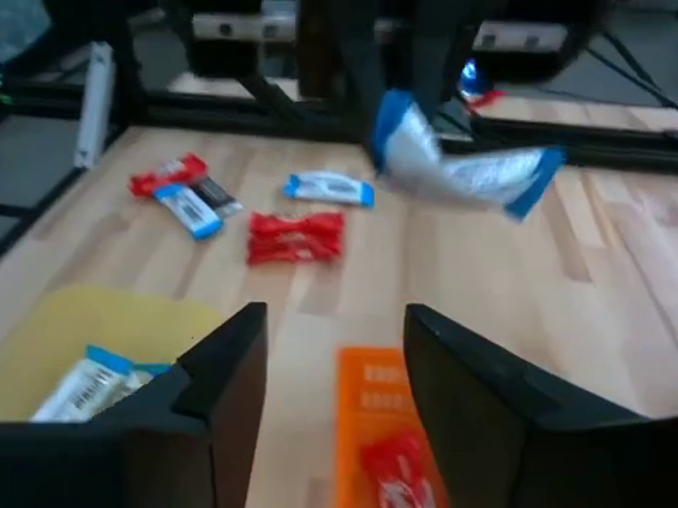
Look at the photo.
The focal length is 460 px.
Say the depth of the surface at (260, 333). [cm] It's about 9.1 cm away.
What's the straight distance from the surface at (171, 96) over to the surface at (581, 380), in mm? Around 593 mm.
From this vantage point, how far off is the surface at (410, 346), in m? It's about 0.104 m away.
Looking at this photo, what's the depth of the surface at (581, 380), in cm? The camera is 34.7 cm from the surface at (581, 380).
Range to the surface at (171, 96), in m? Estimated at 0.632 m.
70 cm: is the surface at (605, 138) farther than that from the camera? nope
